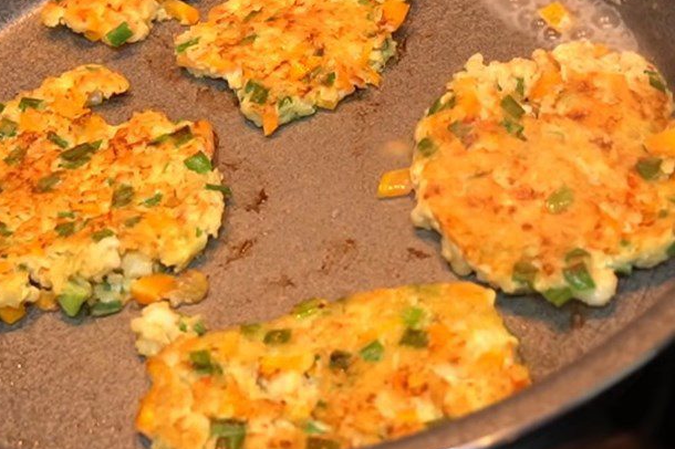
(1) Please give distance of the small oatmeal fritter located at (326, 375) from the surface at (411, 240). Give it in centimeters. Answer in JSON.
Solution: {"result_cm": 5.3}
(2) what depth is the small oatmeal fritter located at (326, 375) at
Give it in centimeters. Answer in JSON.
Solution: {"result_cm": 43.0}
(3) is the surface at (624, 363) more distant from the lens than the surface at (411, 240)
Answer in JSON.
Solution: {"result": false}
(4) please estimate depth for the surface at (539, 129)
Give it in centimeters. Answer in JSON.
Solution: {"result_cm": 47.1}
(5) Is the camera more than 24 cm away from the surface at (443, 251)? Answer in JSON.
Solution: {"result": true}
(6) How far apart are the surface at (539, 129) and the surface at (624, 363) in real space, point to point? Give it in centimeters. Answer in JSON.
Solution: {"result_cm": 10.8}
